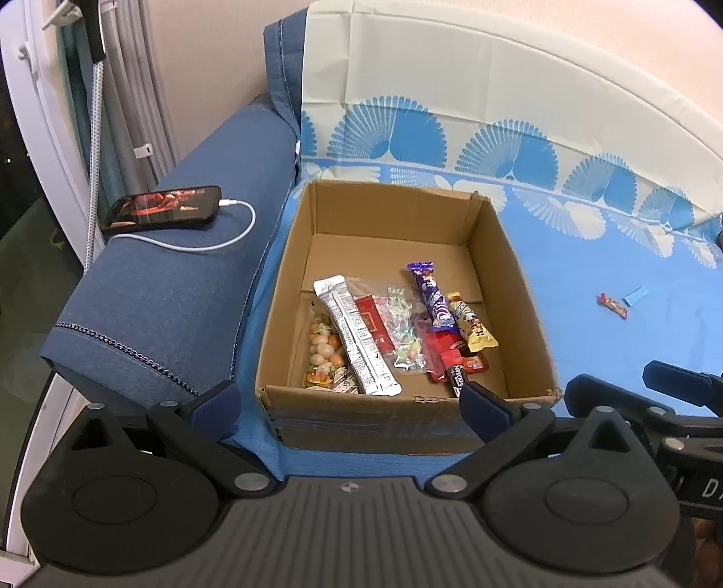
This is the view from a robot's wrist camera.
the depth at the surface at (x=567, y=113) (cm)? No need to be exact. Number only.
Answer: 58
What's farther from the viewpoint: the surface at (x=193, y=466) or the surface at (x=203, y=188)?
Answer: surface at (x=203, y=188)
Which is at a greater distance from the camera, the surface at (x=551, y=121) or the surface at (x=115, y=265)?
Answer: surface at (x=551, y=121)
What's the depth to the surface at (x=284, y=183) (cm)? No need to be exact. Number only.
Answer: 59
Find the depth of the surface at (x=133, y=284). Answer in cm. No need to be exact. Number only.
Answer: 29
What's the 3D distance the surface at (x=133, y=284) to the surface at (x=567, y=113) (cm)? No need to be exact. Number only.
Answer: 90
